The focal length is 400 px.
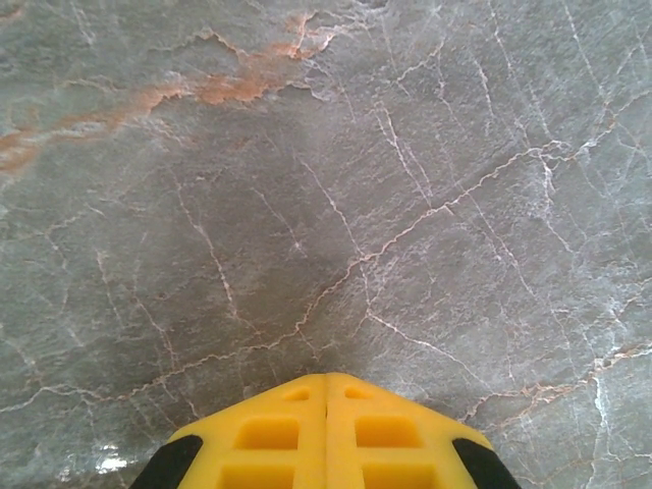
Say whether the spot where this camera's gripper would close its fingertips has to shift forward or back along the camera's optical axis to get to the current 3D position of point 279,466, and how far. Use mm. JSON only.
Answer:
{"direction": "back", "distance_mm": 36}

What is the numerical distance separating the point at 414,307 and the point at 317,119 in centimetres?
4.8

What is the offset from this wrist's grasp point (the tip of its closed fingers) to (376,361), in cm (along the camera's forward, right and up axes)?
(0.2, 1.2, 0.7)

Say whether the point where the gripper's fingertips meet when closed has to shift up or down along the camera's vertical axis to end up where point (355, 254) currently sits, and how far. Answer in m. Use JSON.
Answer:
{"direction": "up", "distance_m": 0.033}

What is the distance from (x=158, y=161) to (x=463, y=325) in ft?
0.258

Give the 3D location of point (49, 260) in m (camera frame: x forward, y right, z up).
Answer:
(0.076, -0.052, -0.003)

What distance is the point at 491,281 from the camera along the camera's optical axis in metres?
0.098

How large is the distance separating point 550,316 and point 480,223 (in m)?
0.034

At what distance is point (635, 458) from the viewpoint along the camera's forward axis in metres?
0.120

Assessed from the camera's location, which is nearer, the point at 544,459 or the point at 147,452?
the point at 147,452

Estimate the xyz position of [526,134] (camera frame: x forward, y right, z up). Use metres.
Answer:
(0.093, 0.048, 0.026)

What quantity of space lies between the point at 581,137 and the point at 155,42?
9.7cm

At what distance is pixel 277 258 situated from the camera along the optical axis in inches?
3.38

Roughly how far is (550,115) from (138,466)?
123 millimetres

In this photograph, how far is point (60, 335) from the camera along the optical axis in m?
0.079

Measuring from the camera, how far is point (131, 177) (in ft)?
0.252

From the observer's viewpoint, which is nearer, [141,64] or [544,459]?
[141,64]

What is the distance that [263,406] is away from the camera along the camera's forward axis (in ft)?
0.243

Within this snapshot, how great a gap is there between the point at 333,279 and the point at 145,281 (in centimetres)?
3.9

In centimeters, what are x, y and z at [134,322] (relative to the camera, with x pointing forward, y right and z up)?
(8.2, -3.8, -1.6)

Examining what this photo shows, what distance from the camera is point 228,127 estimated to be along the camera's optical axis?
0.079 meters

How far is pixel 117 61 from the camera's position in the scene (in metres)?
0.073

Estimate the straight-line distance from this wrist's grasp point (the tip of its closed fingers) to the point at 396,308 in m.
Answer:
0.026

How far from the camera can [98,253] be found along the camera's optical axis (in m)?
0.078

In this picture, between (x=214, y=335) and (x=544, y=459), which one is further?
(x=544, y=459)
